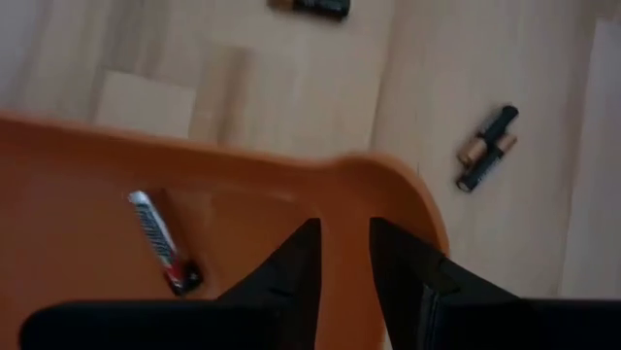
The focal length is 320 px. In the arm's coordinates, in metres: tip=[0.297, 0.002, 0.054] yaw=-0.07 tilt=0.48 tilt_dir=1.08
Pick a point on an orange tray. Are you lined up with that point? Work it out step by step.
Orange tray: at (320, 195)
Where the gripper would land: (310, 223)
Gap right in the picture ~ 0.003 m
Gap up in the picture ~ 0.014 m
Picture right, in the arm's axes = (cos(yaw), sin(yaw)) = (cos(-0.07), sin(-0.07)) = (0.998, -0.070)
Picture up, in the arm's axes = (-sin(yaw), cos(yaw)) = (0.070, 0.998)
Move = gap right * picture right + gap up * picture up = 0.003 * (0.998, -0.070) + 0.014 * (0.070, 0.998) = (0.004, 0.014) m
Target = tip + move = (0.297, 0.002) + (0.004, 0.014) = (0.301, 0.016) m
Distance to move = sqrt(0.004**2 + 0.014**2) = 0.015 m
Lined up (within 0.02 m)? 0.015 < 0.02, so yes
